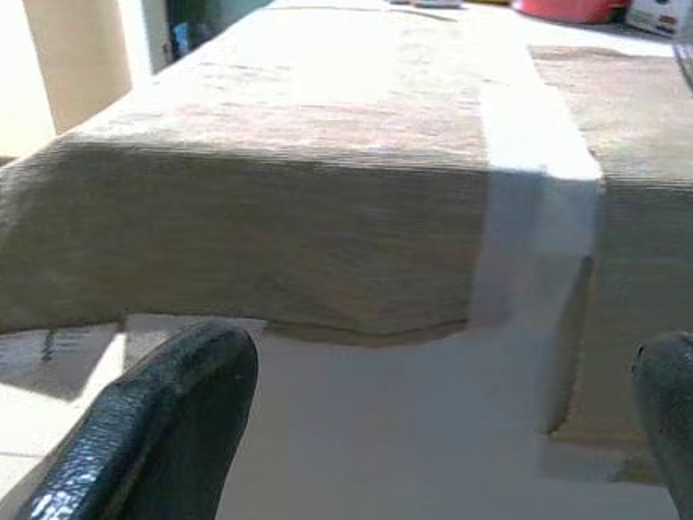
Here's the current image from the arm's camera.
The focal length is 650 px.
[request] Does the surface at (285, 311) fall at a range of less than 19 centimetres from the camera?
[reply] Nope
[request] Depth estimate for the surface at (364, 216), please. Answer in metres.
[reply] 0.271 metres
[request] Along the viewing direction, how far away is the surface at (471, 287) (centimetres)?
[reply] 29.0 centimetres
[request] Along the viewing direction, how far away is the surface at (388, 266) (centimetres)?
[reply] 28.1 centimetres
